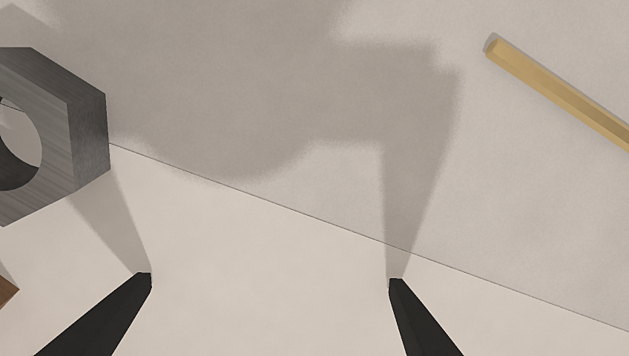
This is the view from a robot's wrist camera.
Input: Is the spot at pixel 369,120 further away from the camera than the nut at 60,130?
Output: yep
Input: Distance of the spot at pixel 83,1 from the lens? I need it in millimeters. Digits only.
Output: 112
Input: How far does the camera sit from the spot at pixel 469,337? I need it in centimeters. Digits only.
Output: 14.6
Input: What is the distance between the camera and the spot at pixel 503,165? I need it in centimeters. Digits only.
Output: 12.8
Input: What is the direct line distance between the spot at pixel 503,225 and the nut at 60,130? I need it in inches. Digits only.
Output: 5.0
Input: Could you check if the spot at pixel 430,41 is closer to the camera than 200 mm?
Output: yep
